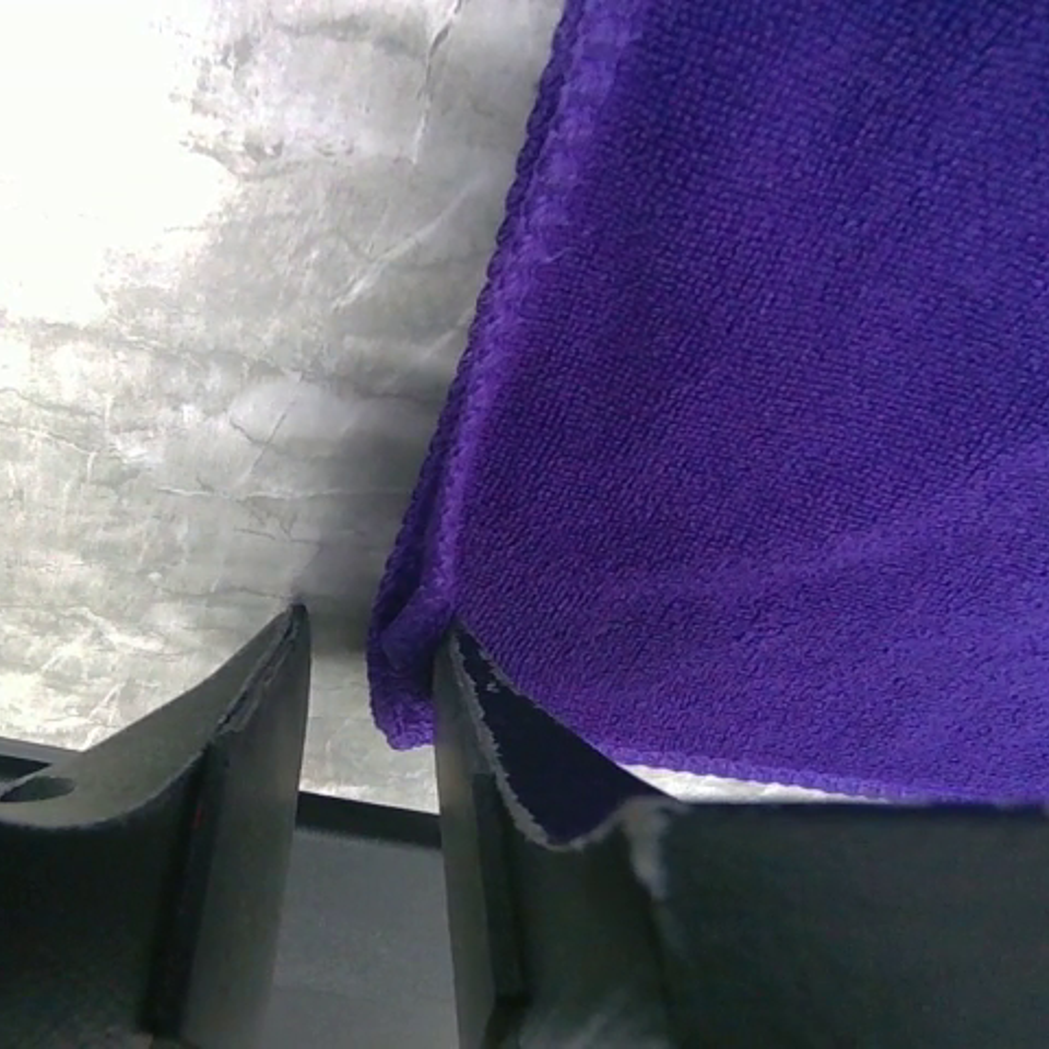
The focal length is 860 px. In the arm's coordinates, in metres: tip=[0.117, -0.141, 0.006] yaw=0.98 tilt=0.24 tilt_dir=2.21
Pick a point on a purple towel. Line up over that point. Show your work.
Purple towel: pixel (759, 503)
Spot straight below the gripper: (369, 631)
Gap right in the picture ~ 0.060 m
Gap up in the picture ~ 0.028 m
Picture right, in the arm's axes = (cos(yaw), sin(yaw)) = (cos(0.98), sin(0.98)) = (0.557, 0.830)
Picture up, in the arm's axes = (-sin(yaw), cos(yaw)) = (-0.830, 0.557)
Move = gap right * picture right + gap up * picture up = 0.060 * (0.557, 0.830) + 0.028 * (-0.830, 0.557) = (0.010, 0.065) m
New position = tip + move = (0.117, -0.141) + (0.010, 0.065) = (0.127, -0.076) m
Length of the move = sqrt(0.010**2 + 0.065**2) = 0.066 m
Lined up to begin with (within 0.02 m)? 0.066 >= 0.02, so no
